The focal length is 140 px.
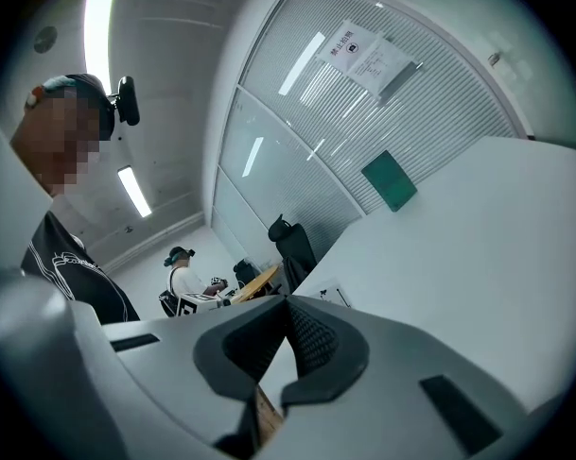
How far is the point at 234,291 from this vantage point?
343.9 centimetres

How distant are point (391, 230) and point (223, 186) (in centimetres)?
227.2

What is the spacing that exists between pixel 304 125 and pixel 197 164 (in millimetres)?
2548

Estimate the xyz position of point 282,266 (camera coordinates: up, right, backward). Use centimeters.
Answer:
(-54.5, -8.5, -206.0)

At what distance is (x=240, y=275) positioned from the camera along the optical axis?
125.23 inches

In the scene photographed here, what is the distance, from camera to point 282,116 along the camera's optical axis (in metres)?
0.947

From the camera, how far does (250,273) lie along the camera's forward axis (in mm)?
2905

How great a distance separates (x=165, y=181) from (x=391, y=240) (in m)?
4.129

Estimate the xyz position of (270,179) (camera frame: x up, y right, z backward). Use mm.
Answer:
(512, -185, -1398)

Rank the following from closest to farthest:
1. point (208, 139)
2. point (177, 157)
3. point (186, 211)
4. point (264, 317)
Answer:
1. point (264, 317)
2. point (208, 139)
3. point (177, 157)
4. point (186, 211)

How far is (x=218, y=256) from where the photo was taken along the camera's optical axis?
3.582m

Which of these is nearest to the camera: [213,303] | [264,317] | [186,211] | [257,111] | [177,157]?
[264,317]

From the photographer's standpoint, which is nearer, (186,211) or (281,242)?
(281,242)

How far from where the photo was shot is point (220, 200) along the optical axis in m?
2.428

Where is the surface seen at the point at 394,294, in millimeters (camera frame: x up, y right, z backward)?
(-142, 232, -252)

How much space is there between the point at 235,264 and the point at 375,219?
145.42 inches

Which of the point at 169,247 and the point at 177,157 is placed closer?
the point at 177,157

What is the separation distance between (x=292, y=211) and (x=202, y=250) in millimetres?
3185

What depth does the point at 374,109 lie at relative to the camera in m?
0.572

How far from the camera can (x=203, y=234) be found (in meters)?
3.604

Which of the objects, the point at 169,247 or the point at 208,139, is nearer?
the point at 208,139

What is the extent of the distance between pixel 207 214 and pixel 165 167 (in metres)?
1.494

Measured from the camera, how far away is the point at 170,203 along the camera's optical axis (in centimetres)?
298.3
